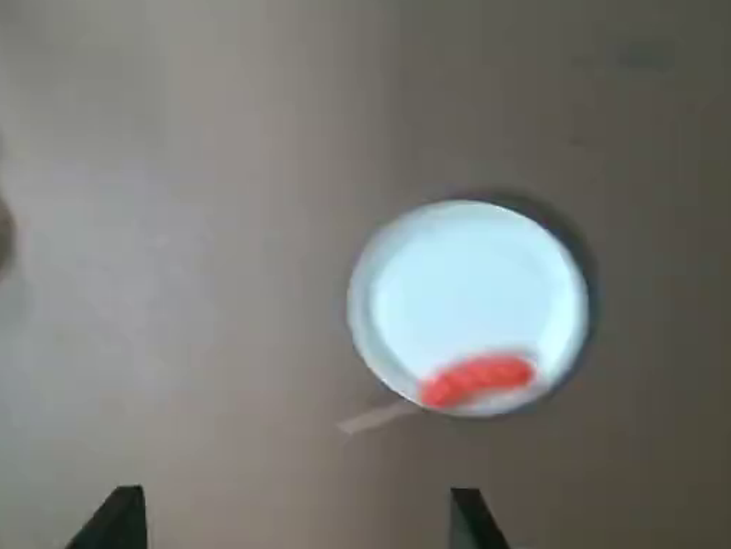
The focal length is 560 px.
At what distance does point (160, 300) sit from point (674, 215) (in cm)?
44.0

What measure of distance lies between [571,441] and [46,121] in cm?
54.7

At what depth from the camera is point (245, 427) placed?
0.543m

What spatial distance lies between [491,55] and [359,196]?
144mm

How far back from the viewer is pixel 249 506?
571 mm

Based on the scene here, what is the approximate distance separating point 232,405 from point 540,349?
293mm

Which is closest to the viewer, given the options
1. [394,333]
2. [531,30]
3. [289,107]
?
[531,30]

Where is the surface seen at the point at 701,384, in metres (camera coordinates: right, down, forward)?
(0.276, 0.091, 0.469)

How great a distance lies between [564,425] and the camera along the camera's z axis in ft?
1.627

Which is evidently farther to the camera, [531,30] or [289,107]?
[289,107]

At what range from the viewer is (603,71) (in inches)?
16.35

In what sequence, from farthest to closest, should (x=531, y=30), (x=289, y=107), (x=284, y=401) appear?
1. (x=284, y=401)
2. (x=289, y=107)
3. (x=531, y=30)

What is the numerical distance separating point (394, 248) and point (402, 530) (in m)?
0.292

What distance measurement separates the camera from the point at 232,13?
43.7 cm

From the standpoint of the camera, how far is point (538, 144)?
0.435 metres

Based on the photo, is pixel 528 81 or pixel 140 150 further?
pixel 140 150

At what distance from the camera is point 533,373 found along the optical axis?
0.471m

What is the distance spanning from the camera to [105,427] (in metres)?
0.569

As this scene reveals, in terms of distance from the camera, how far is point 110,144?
18.91 inches

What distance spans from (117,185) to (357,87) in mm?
231

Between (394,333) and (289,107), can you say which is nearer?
(289,107)

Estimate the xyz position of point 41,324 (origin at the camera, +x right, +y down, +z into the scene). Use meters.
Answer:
(-0.331, 0.051, 0.544)

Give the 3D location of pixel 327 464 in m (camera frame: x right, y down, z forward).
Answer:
(-0.038, 0.188, 0.542)
